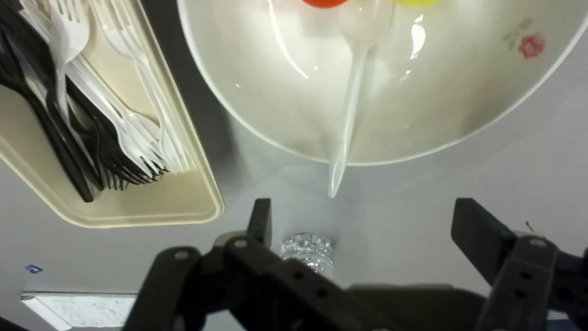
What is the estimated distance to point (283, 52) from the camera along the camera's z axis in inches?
8.63

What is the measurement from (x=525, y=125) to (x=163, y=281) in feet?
0.976

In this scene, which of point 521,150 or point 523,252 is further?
point 521,150

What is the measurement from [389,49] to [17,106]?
280mm

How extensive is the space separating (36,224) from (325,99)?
1.249ft

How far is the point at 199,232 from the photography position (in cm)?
39.9

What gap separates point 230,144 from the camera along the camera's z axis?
11.78 inches

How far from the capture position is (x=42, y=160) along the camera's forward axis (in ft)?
0.907

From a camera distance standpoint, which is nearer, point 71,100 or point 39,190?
point 71,100

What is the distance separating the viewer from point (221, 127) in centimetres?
28.7

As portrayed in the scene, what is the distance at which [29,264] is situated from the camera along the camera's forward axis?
0.466m

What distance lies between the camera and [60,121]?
25.8 centimetres

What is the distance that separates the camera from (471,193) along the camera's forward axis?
337mm

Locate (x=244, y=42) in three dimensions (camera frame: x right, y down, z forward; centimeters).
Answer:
(-3.0, -7.2, 19.6)

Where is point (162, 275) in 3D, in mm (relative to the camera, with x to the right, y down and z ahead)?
(-39, 32, 99)

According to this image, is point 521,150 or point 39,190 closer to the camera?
point 39,190

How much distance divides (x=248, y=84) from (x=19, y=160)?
203mm

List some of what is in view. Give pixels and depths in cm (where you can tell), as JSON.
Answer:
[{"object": "beige tray", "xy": [138, 208], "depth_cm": 30.5}, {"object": "white bowl", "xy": [441, 110], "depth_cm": 20.4}, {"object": "yellow ball", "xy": [417, 2]}, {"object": "orange-red ball", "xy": [324, 2]}, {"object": "white plastic spoon", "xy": [351, 105], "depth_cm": 22.3}, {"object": "water bottle", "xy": [309, 248]}]
